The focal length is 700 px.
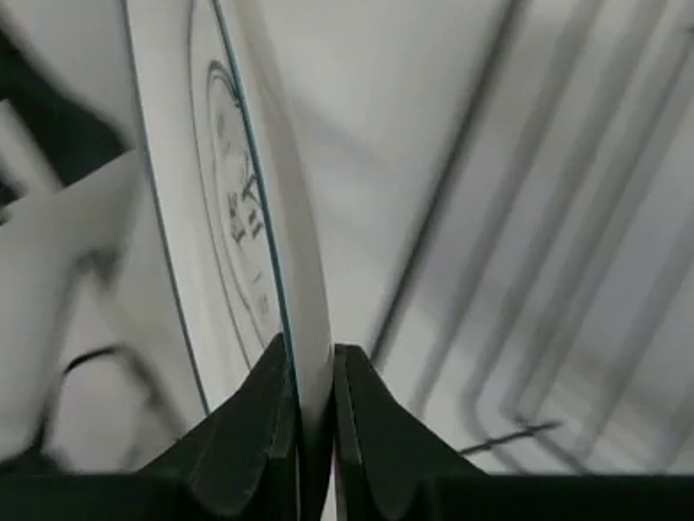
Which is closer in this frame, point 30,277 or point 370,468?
point 370,468

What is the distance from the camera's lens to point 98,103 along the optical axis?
28.97 inches

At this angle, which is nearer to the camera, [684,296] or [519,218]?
[684,296]

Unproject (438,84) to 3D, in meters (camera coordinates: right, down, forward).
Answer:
(0.053, -0.103, 0.410)

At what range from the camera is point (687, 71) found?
0.31 metres

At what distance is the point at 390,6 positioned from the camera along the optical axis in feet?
1.45

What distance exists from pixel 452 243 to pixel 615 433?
0.437 feet

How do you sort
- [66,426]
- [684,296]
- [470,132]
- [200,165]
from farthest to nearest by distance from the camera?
[66,426] → [470,132] → [684,296] → [200,165]

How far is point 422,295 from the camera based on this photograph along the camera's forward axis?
1.368ft

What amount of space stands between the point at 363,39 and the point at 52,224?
485mm

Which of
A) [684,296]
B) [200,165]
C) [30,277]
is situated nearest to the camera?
[200,165]

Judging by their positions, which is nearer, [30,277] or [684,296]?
[684,296]

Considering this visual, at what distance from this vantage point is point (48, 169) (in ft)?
1.04

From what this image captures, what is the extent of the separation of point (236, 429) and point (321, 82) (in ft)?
1.39

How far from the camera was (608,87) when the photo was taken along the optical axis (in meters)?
0.33

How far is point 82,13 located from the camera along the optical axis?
0.68 m

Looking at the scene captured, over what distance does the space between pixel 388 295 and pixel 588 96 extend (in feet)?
0.55

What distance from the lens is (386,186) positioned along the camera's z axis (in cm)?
43.9

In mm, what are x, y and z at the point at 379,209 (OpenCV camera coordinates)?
(20, -32, 443)

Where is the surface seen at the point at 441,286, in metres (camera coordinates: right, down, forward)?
(0.054, 0.015, 0.405)

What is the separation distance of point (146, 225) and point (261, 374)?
0.60 meters

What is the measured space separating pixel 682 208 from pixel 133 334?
0.53m

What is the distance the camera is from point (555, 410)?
1.145 feet
